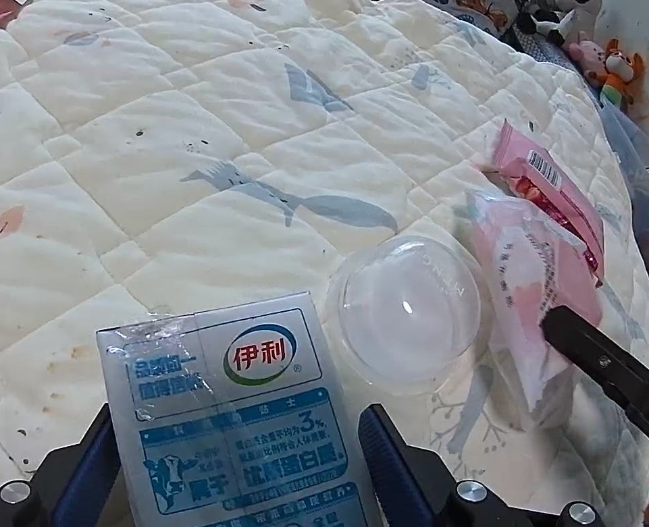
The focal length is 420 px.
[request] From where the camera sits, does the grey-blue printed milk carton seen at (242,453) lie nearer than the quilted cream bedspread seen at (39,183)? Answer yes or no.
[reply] yes
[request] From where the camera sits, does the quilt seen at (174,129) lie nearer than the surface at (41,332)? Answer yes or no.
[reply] no
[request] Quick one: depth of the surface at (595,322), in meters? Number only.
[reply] 0.180
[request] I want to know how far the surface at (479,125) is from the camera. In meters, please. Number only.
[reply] 0.307
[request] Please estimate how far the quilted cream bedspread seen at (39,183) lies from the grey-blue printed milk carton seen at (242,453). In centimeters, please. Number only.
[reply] 15.0
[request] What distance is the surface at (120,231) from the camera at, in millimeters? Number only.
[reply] 158
